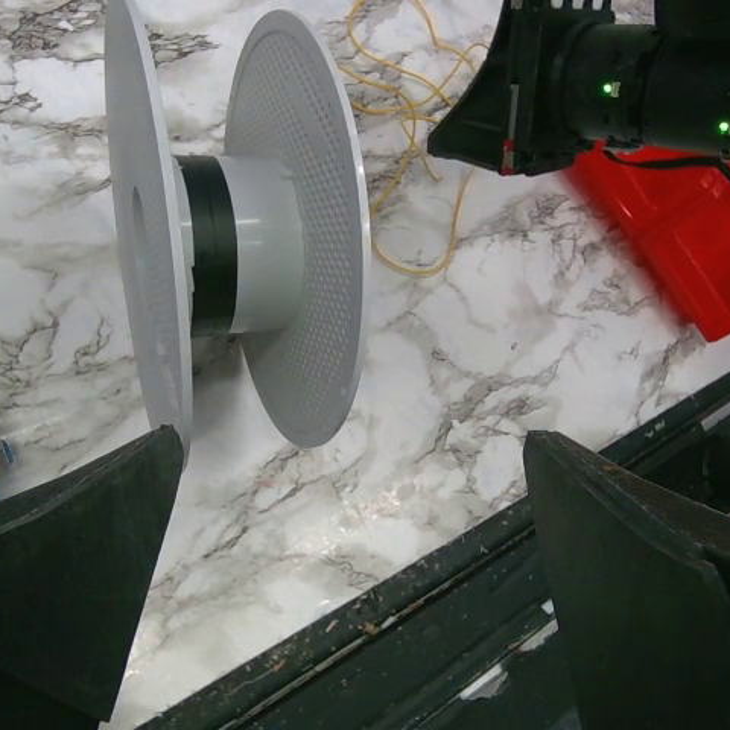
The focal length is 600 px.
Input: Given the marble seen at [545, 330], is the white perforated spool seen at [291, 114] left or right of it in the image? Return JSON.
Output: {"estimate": "left"}
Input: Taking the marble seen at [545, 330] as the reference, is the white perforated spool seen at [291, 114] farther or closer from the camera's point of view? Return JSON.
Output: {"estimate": "closer"}
